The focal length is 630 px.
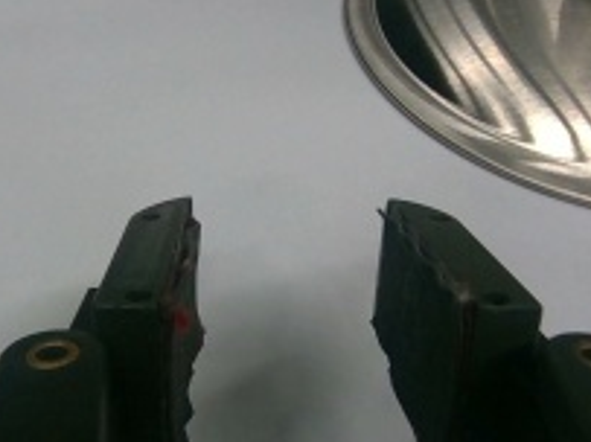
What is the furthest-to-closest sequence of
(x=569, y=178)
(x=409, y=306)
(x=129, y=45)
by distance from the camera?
(x=129, y=45), (x=569, y=178), (x=409, y=306)

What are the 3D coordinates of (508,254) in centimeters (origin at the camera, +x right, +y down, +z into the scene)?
(4.7, 0.8, 14.7)

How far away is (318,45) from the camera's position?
0.190 m

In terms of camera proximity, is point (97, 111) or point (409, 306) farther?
point (97, 111)

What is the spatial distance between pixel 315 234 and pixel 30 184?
69 mm

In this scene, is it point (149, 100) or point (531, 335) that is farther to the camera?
point (149, 100)

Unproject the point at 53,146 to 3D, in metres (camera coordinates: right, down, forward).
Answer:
(-0.061, -0.019, 0.154)

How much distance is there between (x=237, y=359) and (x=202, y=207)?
39 mm

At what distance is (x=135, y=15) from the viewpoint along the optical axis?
0.192m

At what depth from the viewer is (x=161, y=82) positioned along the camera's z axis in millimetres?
173

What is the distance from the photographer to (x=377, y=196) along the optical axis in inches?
6.06

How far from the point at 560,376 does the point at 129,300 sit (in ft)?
0.149

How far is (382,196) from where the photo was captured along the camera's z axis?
15.4 centimetres

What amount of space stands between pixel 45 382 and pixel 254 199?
0.306ft

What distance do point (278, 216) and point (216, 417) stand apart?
0.050 m

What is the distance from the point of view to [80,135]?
0.157 m

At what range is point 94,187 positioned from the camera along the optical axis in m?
0.147

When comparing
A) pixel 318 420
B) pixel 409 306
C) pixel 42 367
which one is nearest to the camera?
pixel 42 367

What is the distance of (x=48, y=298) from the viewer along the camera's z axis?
127 millimetres

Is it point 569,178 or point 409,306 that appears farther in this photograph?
point 569,178

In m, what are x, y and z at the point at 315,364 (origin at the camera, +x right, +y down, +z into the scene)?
(0.004, 0.028, 0.124)

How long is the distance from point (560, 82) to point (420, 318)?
12.1 centimetres

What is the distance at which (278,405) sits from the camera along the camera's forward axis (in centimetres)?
11.8
